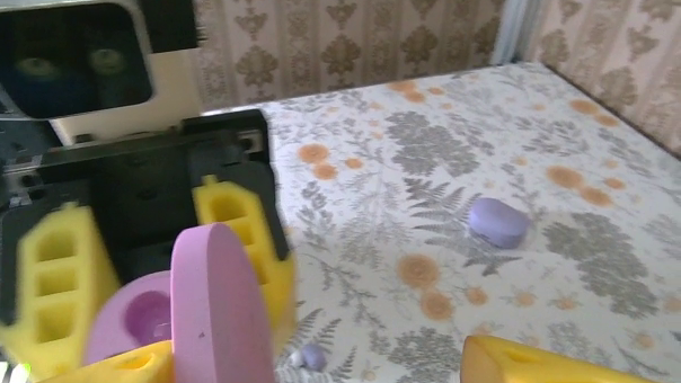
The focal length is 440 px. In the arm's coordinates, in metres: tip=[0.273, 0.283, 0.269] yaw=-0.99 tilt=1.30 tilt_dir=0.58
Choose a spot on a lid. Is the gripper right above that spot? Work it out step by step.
Lid: at (224, 350)
Spot straight below the gripper: below the picture
Gap right in the picture: about -0.021 m
Gap up in the picture: about -0.001 m
Picture right, in the arm's axes = (cos(yaw), sin(yaw)) = (cos(-0.99), sin(-0.99)) = (0.549, -0.836)
Picture up, in the arm's axes = (-sin(yaw), cos(yaw)) = (0.836, 0.549)
Move = gap right * picture right + gap up * picture up = -0.021 * (0.549, -0.836) + (-0.001) * (0.836, 0.549) = (-0.012, 0.017) m
Target = tip + move = (0.273, 0.283) + (-0.012, 0.017) = (0.261, 0.300) m
Distance to move = sqrt((-0.012)^2 + 0.017^2) = 0.021 m
Lined up (within 0.02 m)? 0.021 >= 0.02, so no
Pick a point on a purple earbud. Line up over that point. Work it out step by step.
Purple earbud: at (311, 355)
Spot straight below the gripper: below the picture
Gap right in the picture: about -0.010 m
Gap up in the picture: about 0.134 m
Picture right, in the arm's axes = (cos(yaw), sin(yaw)) = (cos(-0.99), sin(-0.99)) = (0.549, -0.836)
Picture up, in the arm's axes = (-sin(yaw), cos(yaw)) = (0.836, 0.549)
Move = gap right * picture right + gap up * picture up = -0.010 * (0.549, -0.836) + 0.134 * (0.836, 0.549) = (0.107, 0.082) m
Target = tip + move = (0.273, 0.283) + (0.107, 0.082) = (0.380, 0.365) m
Distance to move = sqrt(0.107^2 + 0.082^2) = 0.135 m
Lined up to begin with (within 0.02 m)? 0.135 >= 0.02, so no
